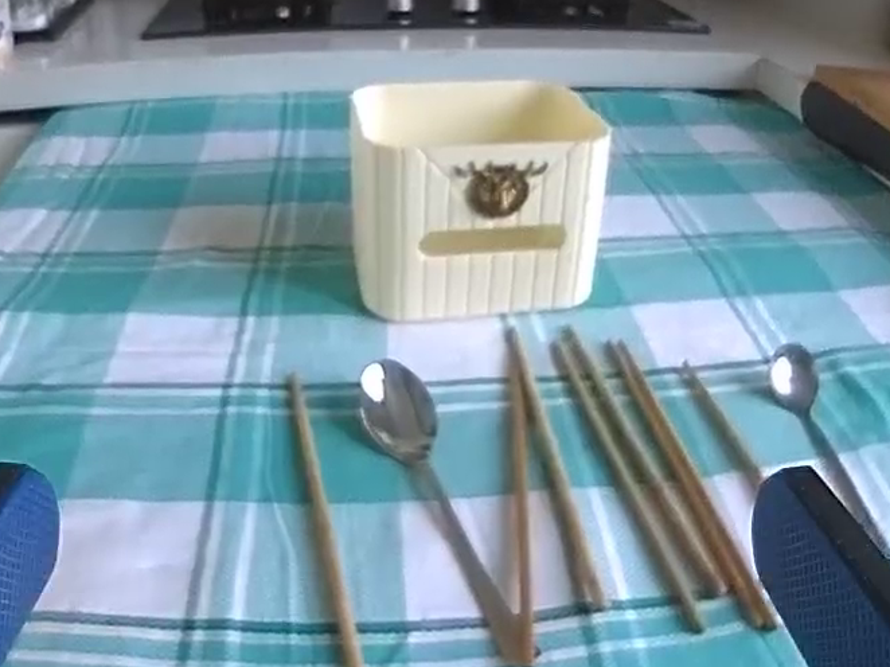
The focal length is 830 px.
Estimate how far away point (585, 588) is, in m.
0.351
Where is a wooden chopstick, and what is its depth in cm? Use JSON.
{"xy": [321, 513], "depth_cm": 39.7}
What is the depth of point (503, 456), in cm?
43.8
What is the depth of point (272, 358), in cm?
51.5
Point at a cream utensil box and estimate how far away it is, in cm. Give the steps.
Position in the image: (477, 186)
Endpoints: (351, 204), (604, 195)
Size in pixels = sqrt((604 - 351)**2 + (204 - 195)**2) = 253 px
Actual size ~ 16.3 cm
Depth = focal length * actual size / size in pixels = 830 * 16.3 / 253 = 53.5 cm
